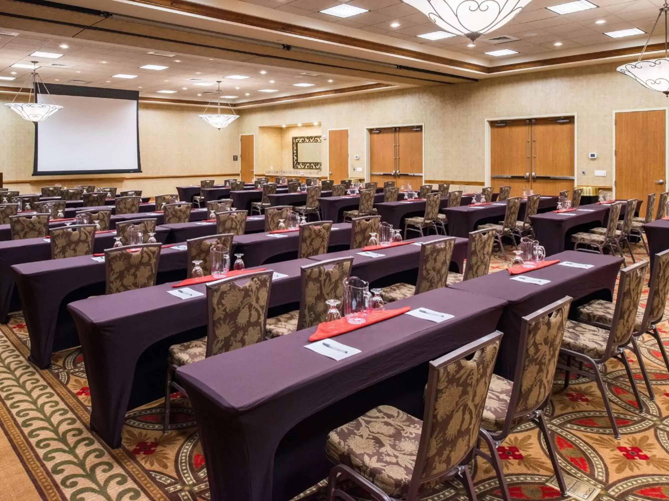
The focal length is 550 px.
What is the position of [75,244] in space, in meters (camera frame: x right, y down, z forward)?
(-2.41, -0.06, 5.08)

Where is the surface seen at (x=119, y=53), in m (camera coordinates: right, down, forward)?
(-4.34, -3.99, 11.07)

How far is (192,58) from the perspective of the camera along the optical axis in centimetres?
1165

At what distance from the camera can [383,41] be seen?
33.5ft

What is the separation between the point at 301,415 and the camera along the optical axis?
6.92 feet

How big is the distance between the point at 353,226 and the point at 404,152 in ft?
35.7

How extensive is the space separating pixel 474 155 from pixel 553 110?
7.20 feet

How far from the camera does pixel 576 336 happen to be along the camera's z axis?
3.42 m

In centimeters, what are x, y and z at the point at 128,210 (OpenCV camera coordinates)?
(-331, -64, 879)

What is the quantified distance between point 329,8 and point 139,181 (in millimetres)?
13056

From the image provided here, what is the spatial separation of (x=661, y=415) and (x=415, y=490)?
2318 mm

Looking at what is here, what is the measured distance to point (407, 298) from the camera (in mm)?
3271

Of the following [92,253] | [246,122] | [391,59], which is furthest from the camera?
[246,122]

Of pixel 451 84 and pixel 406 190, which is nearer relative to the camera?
pixel 406 190

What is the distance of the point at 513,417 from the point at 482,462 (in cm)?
72

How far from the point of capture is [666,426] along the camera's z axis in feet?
10.8

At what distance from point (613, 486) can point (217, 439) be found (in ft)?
6.39

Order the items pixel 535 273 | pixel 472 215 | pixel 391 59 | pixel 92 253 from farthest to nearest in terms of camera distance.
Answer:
pixel 391 59 → pixel 472 215 → pixel 92 253 → pixel 535 273

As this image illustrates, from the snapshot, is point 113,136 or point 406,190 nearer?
point 406,190

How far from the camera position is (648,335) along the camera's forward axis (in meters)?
4.85

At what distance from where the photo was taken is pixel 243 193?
12.1m

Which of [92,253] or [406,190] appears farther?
[406,190]

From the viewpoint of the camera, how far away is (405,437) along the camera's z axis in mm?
2243
